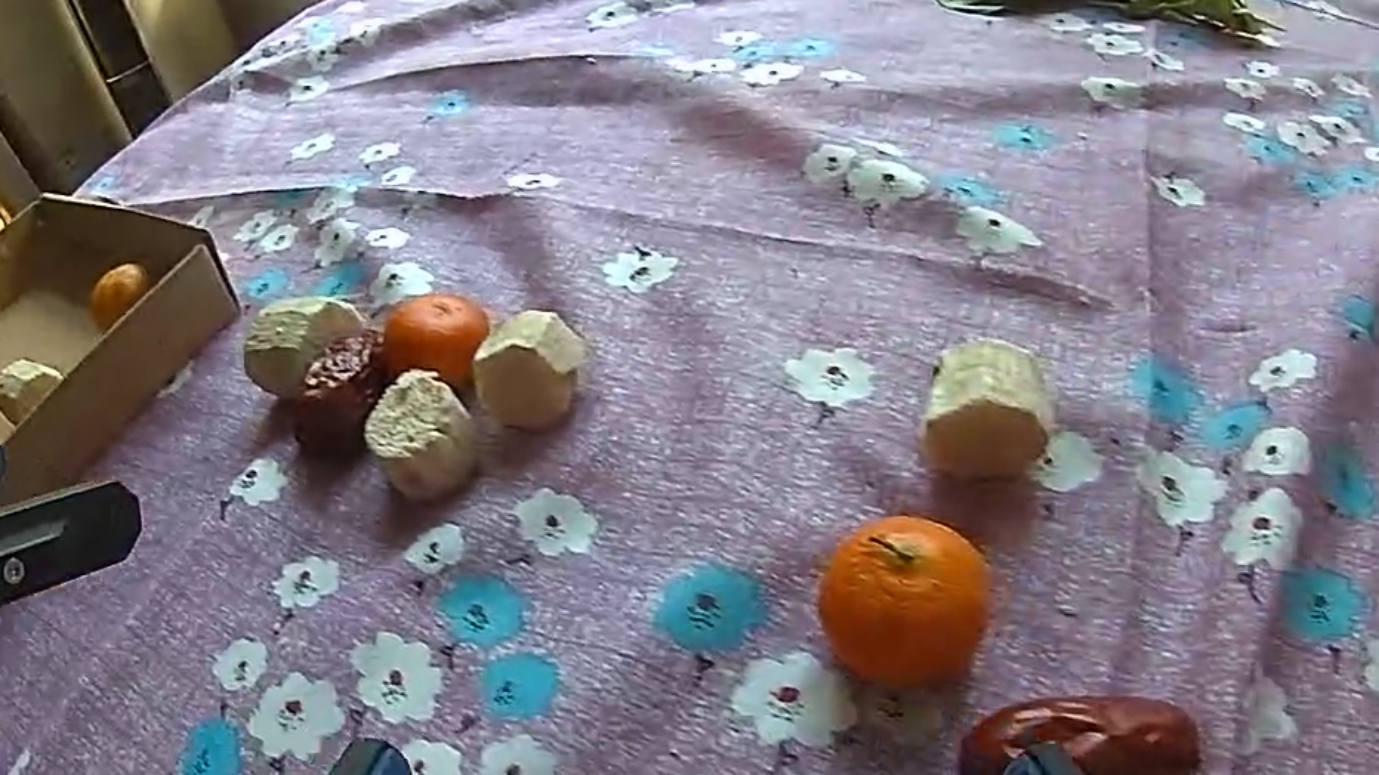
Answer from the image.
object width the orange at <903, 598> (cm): 3.6
